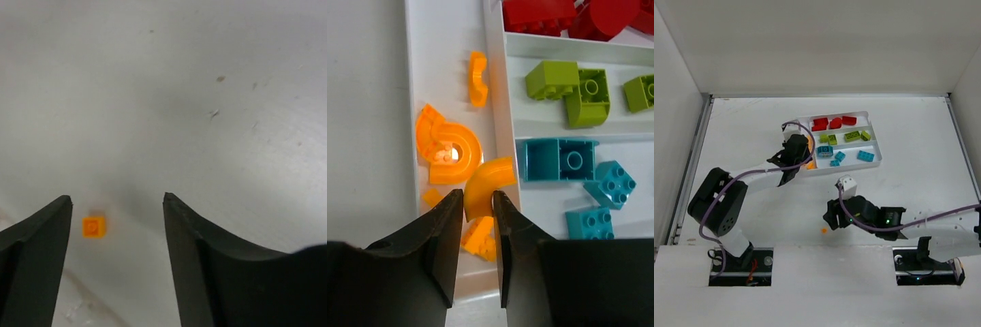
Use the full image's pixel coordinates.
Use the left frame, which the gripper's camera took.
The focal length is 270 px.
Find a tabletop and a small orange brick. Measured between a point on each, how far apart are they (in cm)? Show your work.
Tabletop: at (132, 81), depth ≈ 22.3 cm
Small orange brick: at (94, 227), depth ≈ 21.6 cm
Gap across the image ≈ 12.2 cm
Depth gap = 22.3 - 21.6 = 0.7 cm
Straight-line distance = sqrt(gap across the image^2 + depth gap^2) = sqrt(12.2^2 + 0.7^2) = 12.2 cm
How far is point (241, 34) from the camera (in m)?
0.199
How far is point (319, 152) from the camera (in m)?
0.179
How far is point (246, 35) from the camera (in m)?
0.198
